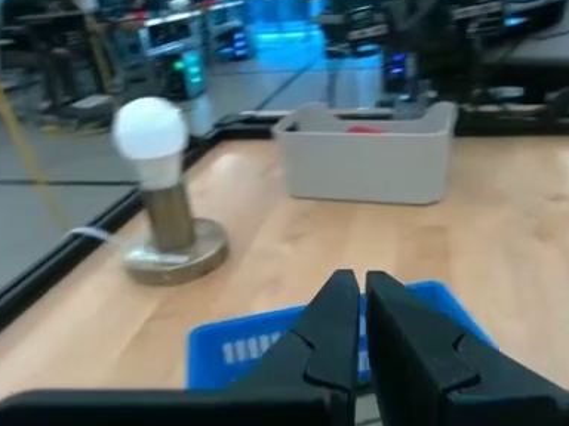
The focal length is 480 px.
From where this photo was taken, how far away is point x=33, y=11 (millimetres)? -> 3891 mm
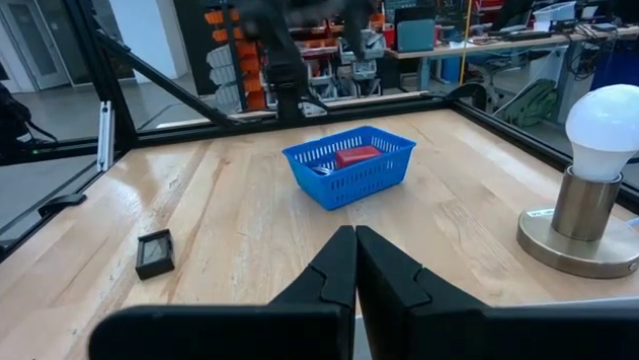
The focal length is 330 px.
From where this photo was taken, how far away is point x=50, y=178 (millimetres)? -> 2686 mm
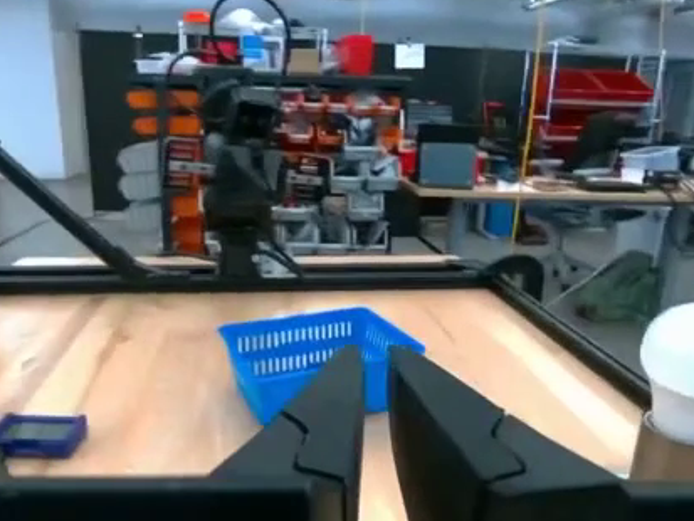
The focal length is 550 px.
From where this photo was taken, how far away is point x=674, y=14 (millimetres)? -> 4258 mm
